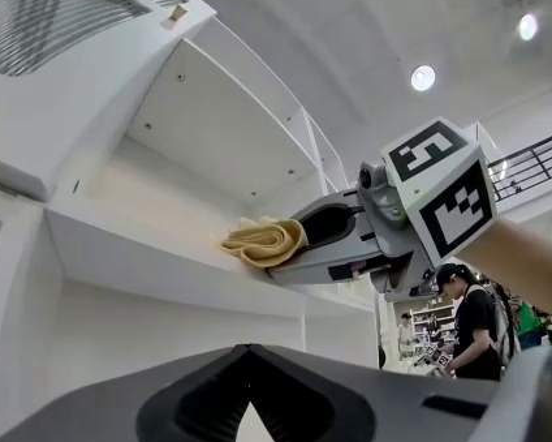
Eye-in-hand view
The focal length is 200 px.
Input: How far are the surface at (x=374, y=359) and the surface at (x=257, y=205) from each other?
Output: It comes to 22.1 inches.
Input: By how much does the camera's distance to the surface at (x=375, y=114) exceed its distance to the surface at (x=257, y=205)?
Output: Estimated 121.7 inches.
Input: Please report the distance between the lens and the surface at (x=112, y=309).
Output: Roughly 9.2 inches from the viewpoint.
